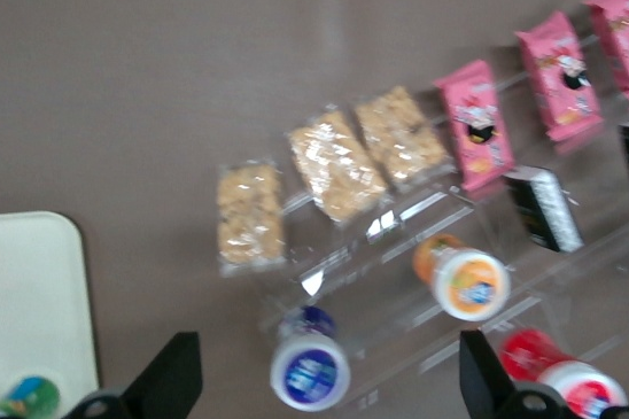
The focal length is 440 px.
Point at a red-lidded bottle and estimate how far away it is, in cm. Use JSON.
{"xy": [571, 383], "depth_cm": 29.6}
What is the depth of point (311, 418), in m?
0.514
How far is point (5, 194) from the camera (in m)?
0.454
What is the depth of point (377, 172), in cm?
45.0
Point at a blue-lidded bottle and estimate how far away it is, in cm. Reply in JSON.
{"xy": [312, 372], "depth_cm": 33.3}
